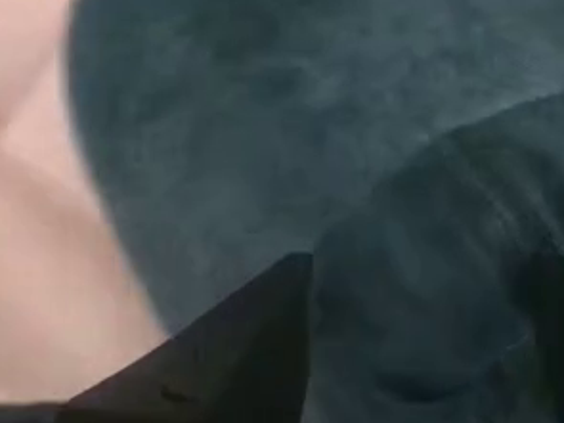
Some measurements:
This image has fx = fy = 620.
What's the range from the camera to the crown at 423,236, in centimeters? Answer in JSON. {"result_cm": 12.3}
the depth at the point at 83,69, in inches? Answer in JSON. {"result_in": 5.9}
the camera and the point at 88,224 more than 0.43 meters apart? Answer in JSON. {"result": false}
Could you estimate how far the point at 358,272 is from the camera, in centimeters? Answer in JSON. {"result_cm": 12.7}
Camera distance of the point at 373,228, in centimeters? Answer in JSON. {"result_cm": 12.6}
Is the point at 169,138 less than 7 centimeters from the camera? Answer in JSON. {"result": false}
